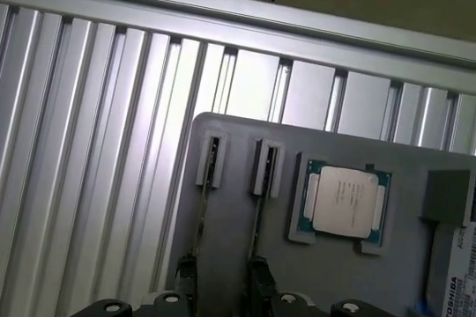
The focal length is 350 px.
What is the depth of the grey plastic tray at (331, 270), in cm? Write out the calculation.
Actual size ≈ 16.7 cm
Edges: (175, 232), (425, 273)
Size in the image = √((425 - 175)² + (273 - 232)²) = 253 px
Distance = focal length · actual size / size in the image = 350 · 16.7 / 253 = 23.1 cm
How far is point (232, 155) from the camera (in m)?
0.232
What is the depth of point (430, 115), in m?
0.241
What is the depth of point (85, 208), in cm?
24.6
